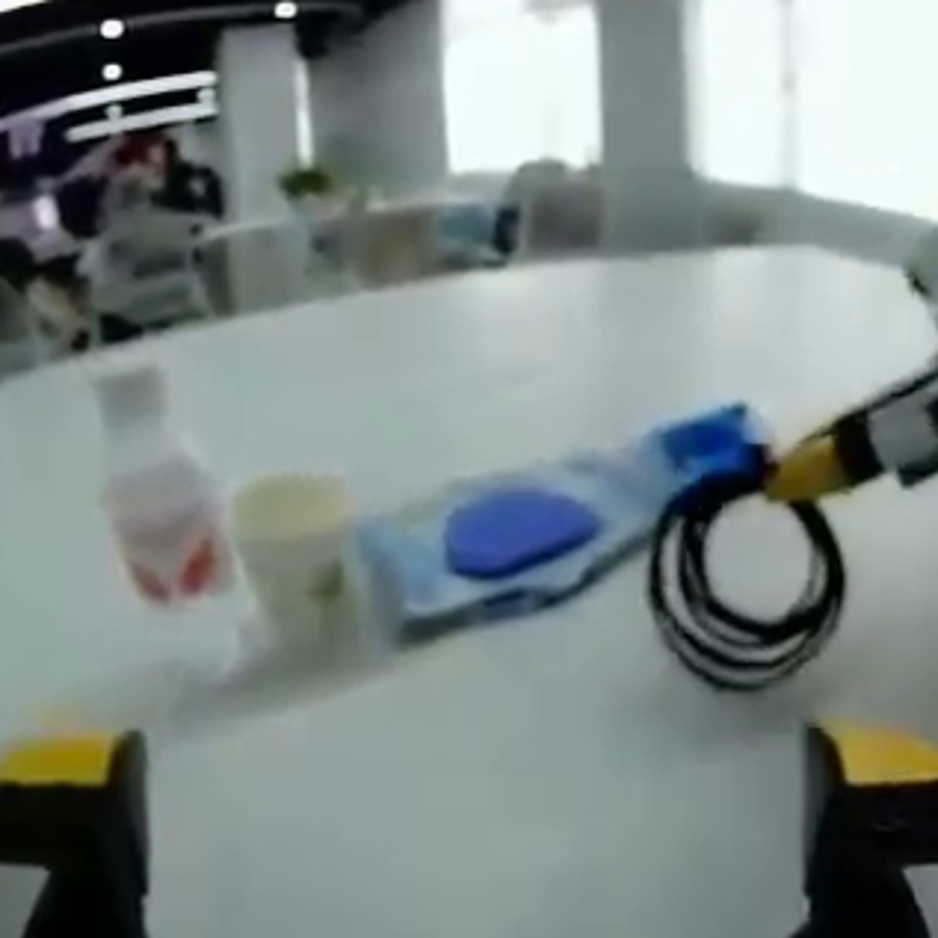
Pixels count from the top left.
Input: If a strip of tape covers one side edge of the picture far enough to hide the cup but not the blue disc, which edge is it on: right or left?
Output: left
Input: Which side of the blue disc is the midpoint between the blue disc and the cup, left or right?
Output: left
